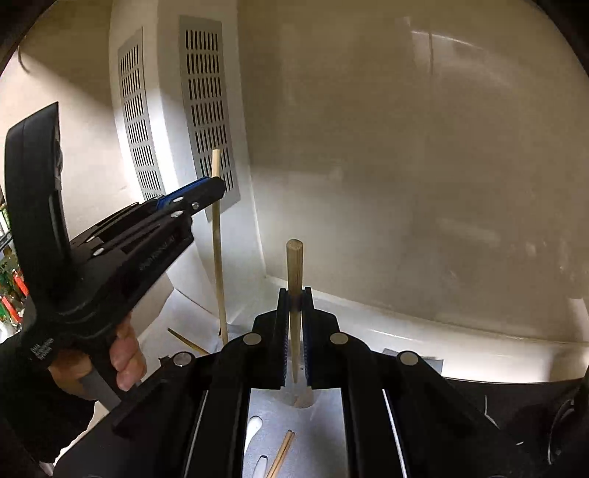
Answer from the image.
how far away is the point at (272,349) from the camera in this shot
7.8 centimetres.
how far away is the point at (277,433) from the point at (265,187)
40.5 centimetres.
Kindly provide the distance between the point at (233,295) and the point at (448,183).
39.2 centimetres.
